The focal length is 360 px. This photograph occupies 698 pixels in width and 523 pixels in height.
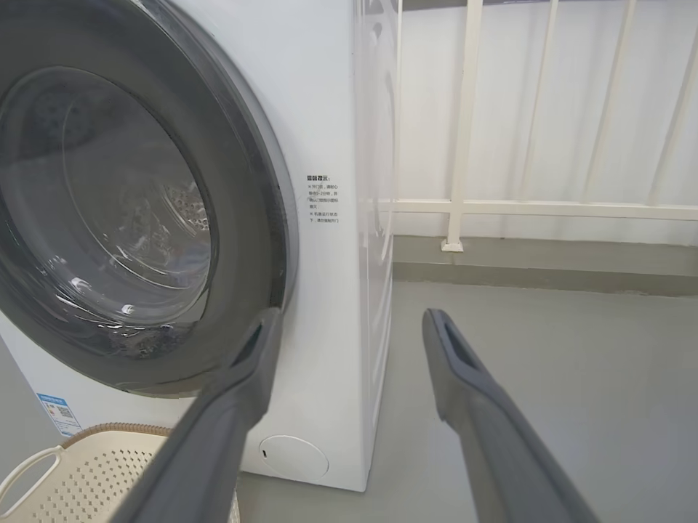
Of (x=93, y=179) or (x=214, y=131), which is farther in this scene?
(x=93, y=179)

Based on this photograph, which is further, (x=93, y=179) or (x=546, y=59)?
(x=546, y=59)

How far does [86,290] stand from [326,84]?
1.352 ft

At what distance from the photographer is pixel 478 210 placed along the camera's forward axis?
110.0cm

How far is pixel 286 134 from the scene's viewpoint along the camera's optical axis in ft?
1.032

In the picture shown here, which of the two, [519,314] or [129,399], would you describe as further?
[519,314]

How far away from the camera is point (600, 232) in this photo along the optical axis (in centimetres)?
117.1

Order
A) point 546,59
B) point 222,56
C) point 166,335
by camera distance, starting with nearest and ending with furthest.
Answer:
point 222,56 → point 166,335 → point 546,59

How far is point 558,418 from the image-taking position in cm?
66.0

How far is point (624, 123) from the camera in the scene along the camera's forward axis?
981 millimetres

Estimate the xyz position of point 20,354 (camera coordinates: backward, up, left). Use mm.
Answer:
(-539, -148, 523)

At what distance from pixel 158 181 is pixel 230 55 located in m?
0.176

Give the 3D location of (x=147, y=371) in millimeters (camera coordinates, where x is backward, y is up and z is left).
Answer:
(-433, -137, 251)

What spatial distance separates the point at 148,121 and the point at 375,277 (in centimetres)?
31.0

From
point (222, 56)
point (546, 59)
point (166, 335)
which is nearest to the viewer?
point (222, 56)

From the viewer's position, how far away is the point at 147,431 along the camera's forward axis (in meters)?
0.509

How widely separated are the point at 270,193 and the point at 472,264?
0.919 meters

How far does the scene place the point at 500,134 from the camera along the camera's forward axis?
3.439 ft

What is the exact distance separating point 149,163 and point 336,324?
10.87 inches

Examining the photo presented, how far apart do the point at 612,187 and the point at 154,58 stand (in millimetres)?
1218

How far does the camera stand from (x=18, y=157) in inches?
15.48

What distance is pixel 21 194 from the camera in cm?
41.4

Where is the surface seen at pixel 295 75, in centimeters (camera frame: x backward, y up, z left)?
(-29.3, 15.4, 4.5)
